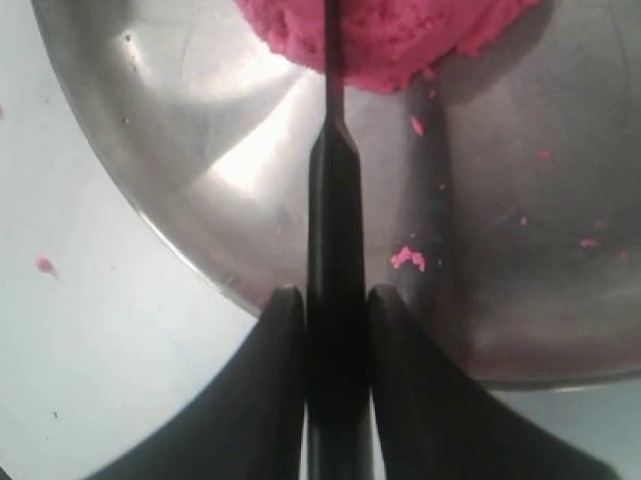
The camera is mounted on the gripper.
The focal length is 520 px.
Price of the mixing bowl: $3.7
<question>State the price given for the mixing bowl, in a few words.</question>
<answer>$3.7</answer>
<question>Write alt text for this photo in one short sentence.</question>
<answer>A gripper holds a dark-handled utensil over a shiny metal bowl containing a bright, crumbly substance.</answer>
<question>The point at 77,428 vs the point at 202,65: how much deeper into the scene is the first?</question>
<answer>About 94mm.</answer>
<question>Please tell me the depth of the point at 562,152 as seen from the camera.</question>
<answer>About 117mm.</answer>
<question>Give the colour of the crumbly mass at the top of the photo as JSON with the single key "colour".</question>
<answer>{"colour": "pink"}</answer>
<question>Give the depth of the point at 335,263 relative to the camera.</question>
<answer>About 108mm.</answer>
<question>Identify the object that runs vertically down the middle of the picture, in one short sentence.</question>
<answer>It is a long, dark utensil handle, held between the gripper's fingers.</answer>
